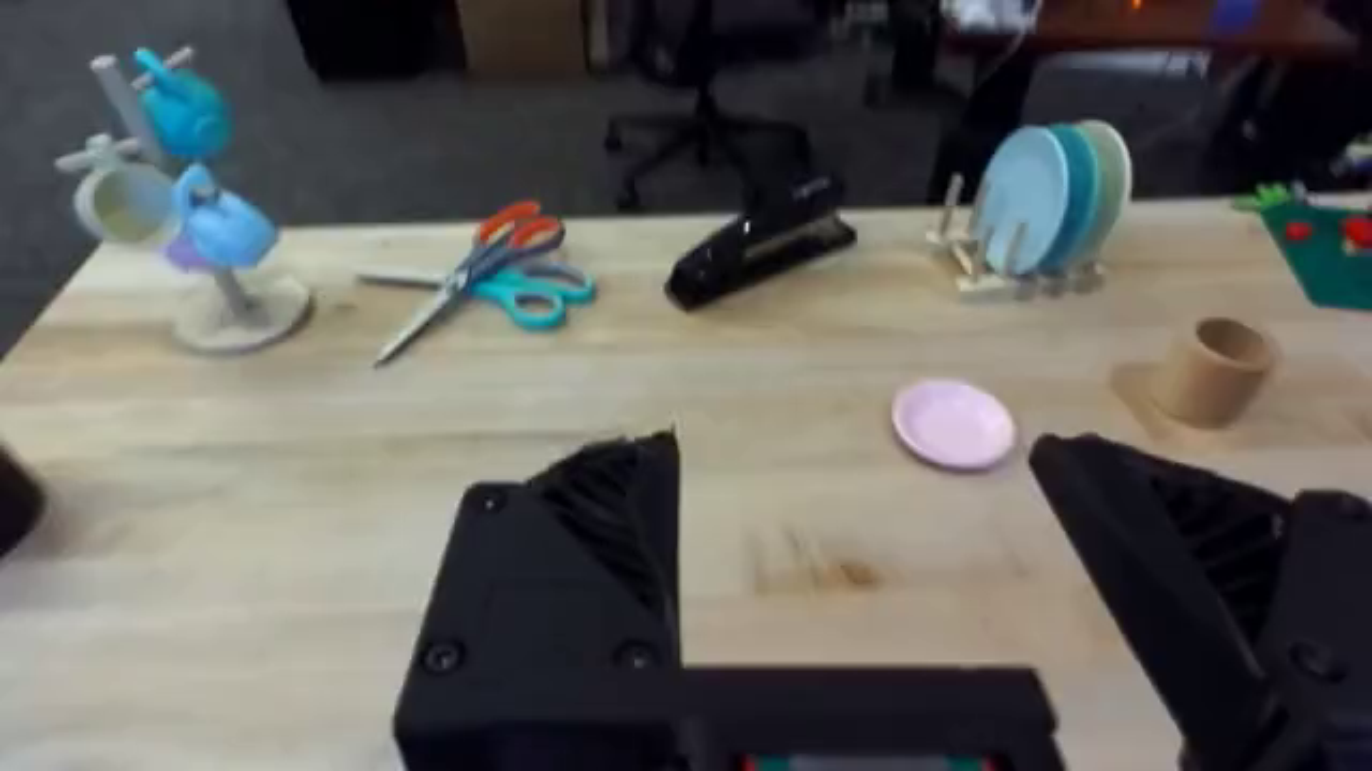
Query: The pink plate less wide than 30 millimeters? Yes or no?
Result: no
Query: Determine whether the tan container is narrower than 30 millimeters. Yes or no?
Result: no
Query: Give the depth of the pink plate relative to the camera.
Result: about 537 millimeters
